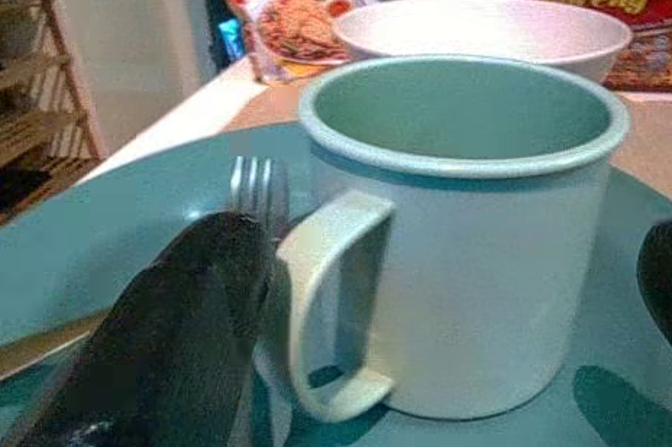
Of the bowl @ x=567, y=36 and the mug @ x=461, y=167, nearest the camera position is the mug.
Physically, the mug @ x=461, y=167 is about 4.1 inches in length.
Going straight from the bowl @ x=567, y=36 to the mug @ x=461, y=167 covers 10.1 inches.
